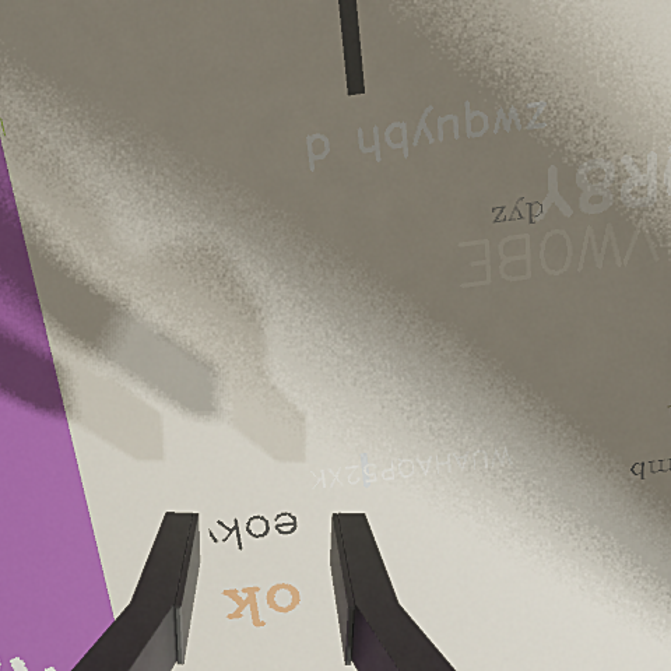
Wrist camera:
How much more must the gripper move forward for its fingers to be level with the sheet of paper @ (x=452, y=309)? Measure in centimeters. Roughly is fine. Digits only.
3
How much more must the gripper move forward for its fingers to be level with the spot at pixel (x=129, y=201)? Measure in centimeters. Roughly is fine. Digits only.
3
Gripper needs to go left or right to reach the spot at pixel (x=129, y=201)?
left
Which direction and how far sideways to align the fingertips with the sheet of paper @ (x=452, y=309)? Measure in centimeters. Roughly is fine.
right: 5
